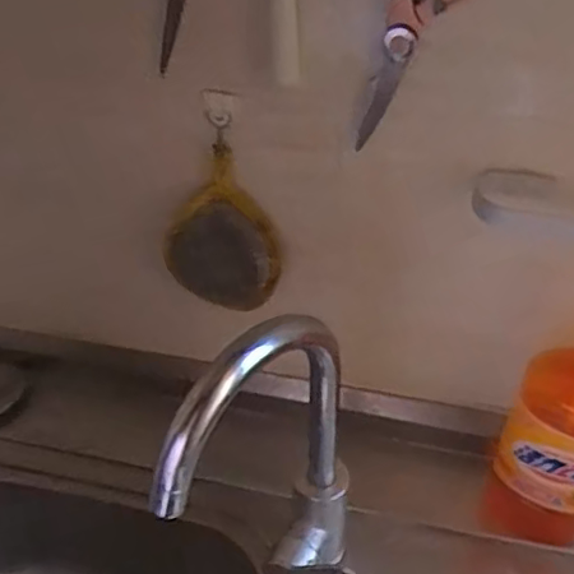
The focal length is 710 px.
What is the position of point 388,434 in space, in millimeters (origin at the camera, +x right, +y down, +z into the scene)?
(106, 154, 735)

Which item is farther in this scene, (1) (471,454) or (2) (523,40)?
(1) (471,454)

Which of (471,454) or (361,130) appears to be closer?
(361,130)

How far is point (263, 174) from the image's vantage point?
603 millimetres

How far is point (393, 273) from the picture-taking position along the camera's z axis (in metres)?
0.634

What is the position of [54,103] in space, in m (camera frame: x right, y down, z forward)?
(-0.213, -0.168, 0.669)

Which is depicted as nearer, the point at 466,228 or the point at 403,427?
the point at 466,228

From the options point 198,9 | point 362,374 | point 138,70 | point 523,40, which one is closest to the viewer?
point 523,40

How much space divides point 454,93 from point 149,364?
1.405 ft

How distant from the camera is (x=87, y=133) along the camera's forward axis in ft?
2.278

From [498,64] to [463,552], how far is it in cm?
44.2

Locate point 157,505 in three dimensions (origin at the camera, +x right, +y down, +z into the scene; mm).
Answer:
(-75, 126, 411)

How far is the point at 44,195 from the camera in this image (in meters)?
0.774

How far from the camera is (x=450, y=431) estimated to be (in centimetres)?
73.5

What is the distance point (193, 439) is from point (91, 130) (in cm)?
38.8

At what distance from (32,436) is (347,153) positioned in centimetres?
45.7

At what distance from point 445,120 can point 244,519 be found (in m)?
0.421

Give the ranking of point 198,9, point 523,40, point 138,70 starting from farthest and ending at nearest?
1. point 138,70
2. point 198,9
3. point 523,40

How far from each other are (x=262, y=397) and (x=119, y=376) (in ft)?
0.519

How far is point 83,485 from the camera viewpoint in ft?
2.371

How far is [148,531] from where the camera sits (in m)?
0.724

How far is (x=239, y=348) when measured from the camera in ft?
1.389

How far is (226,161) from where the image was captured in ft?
1.952
